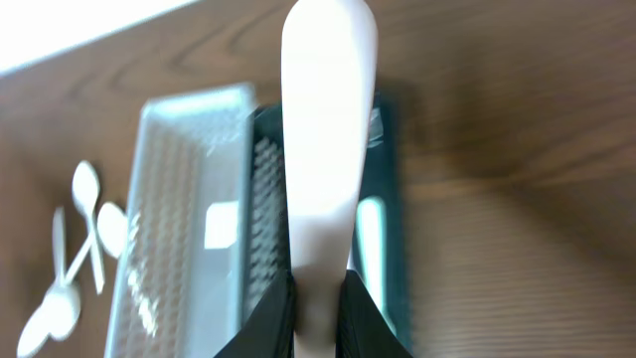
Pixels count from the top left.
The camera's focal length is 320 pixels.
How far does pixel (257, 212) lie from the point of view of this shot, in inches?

11.2 inches

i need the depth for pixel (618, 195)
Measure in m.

0.260 metres

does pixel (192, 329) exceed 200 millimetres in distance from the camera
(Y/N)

Y

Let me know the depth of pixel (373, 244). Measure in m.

0.297 metres

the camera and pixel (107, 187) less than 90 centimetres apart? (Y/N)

Y

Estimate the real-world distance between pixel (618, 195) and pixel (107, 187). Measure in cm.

55.6 centimetres

